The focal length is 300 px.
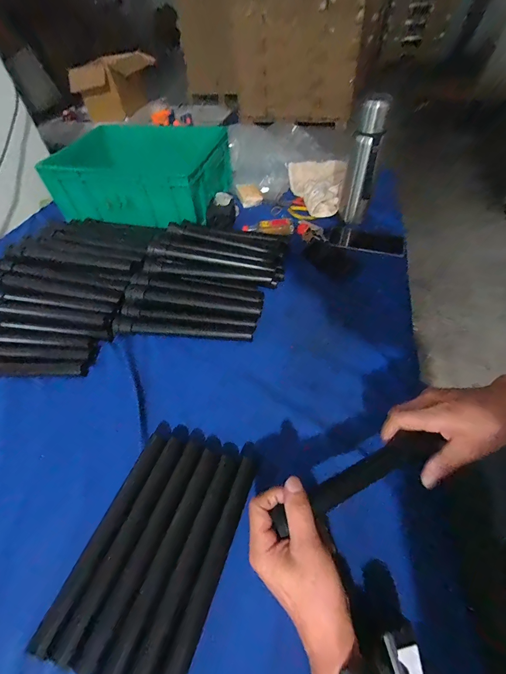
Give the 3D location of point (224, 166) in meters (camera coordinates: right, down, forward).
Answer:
(-0.080, -0.482, 0.850)

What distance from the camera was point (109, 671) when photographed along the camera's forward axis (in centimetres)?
27.2

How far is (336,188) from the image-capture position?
791mm

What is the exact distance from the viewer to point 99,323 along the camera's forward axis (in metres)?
0.542

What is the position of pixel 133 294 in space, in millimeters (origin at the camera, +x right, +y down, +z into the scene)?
(-223, -78, 559)

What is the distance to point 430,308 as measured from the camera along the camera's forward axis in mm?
1487

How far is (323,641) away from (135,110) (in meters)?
1.824

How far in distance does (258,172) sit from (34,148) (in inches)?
30.11

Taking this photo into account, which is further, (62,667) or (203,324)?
(203,324)

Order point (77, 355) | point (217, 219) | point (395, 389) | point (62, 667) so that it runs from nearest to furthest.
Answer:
point (62, 667), point (395, 389), point (77, 355), point (217, 219)

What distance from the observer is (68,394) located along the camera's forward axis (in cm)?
48.8

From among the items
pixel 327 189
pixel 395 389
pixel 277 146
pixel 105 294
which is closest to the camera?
pixel 395 389

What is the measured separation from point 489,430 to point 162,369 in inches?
17.32

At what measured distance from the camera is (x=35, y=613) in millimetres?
307

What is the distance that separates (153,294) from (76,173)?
42.4cm

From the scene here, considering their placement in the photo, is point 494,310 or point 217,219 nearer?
point 217,219

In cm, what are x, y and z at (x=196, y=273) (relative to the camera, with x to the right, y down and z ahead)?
(-11.1, -12.6, 59.1)

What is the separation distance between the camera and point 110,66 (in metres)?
1.249

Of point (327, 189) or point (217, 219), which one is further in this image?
point (327, 189)

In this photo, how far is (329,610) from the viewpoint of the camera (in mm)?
246

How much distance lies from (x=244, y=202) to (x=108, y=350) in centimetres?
53.3

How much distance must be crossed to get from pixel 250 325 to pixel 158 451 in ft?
0.823

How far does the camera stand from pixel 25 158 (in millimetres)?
975
